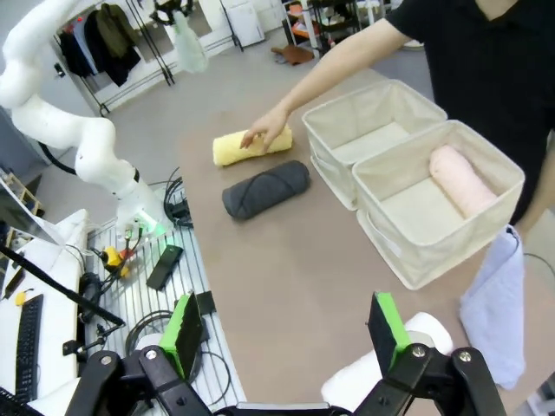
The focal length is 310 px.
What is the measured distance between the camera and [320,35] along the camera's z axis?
2.92 m

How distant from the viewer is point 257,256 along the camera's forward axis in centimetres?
67.9

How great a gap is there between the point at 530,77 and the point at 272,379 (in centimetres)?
70.5

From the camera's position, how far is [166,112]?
320.4 centimetres

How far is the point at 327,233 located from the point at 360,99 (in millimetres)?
350

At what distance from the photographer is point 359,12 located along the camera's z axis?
2643mm

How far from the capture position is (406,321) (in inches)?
19.92

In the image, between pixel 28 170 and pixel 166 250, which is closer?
pixel 166 250

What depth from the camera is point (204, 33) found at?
11.875 feet

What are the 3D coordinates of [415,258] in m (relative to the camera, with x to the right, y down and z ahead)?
(0.215, 0.068, 0.461)

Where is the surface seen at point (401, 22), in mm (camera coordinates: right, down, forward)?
(263, -417, 555)

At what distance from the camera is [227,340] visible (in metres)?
0.58

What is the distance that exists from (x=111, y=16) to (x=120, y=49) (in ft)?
1.49

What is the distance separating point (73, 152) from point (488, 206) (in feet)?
14.58

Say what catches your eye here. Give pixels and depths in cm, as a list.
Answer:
- white roll [354,380]: 40.8 cm

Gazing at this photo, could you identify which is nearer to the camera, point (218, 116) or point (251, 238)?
point (251, 238)

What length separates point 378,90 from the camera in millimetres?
733

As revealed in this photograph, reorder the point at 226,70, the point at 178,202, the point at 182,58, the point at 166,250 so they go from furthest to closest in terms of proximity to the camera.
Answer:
1. the point at 226,70
2. the point at 178,202
3. the point at 166,250
4. the point at 182,58
